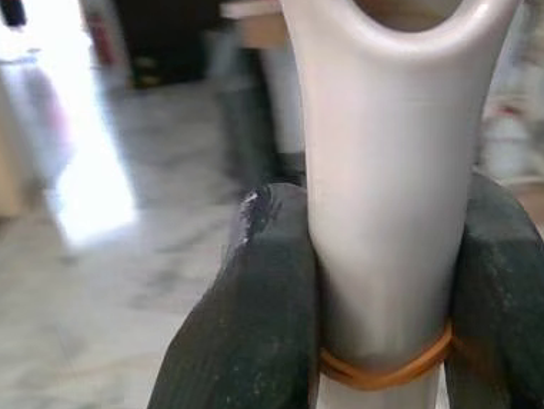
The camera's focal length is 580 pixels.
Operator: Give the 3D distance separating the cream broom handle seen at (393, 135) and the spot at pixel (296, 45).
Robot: Approx. 1.4 cm
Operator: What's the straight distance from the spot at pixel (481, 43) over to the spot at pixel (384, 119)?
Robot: Approx. 1.3 cm
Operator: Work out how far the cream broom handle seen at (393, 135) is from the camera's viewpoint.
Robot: Approx. 6.2 cm
